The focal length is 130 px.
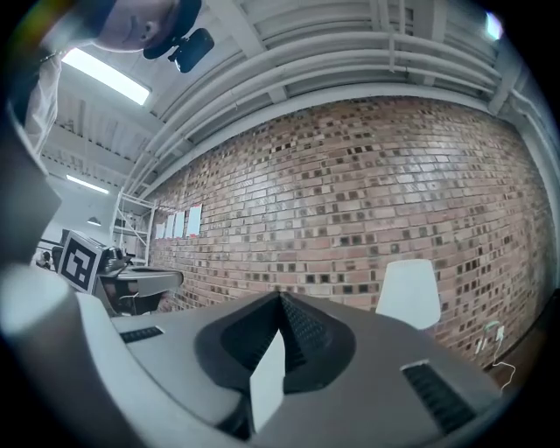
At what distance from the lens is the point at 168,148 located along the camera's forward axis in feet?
4.468

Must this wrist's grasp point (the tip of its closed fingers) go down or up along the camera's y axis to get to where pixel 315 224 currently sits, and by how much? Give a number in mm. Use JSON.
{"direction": "up", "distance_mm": 38}

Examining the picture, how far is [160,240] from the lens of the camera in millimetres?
1352

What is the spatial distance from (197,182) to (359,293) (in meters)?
1.617

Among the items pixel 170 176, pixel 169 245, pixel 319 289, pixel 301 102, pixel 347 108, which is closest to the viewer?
pixel 319 289

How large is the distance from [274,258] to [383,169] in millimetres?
795

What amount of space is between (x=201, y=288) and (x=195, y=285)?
88 millimetres

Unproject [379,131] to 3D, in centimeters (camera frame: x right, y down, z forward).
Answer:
(64.3, -58.1, 62.2)

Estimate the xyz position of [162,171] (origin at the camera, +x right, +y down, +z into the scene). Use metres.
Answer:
(-2.258, -0.958, 1.927)

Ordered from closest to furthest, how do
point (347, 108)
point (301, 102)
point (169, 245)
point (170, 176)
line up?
point (347, 108), point (301, 102), point (169, 245), point (170, 176)

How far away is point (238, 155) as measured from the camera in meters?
1.047

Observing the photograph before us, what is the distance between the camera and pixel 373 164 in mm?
612

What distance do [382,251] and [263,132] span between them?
1207mm

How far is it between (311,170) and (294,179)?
122mm

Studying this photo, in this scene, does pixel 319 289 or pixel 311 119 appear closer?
pixel 319 289

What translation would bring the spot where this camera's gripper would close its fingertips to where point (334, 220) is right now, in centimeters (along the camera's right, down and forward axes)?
(28.9, -5.7, 53.3)

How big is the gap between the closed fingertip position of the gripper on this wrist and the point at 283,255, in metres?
0.614

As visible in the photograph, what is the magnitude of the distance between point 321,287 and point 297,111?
1.311 m

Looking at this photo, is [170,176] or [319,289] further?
[170,176]

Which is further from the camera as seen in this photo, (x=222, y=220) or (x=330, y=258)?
(x=222, y=220)

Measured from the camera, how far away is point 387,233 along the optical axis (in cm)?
52.2

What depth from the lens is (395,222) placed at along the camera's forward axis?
0.514 metres

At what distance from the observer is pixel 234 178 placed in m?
0.989

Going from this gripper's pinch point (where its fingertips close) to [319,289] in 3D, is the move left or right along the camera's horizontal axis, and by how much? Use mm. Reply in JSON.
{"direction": "right", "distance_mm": 206}

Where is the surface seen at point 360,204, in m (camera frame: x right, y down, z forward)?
(0.415, -0.088, 0.603)

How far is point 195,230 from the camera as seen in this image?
1.050 metres

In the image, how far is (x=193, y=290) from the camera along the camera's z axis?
91.7 centimetres
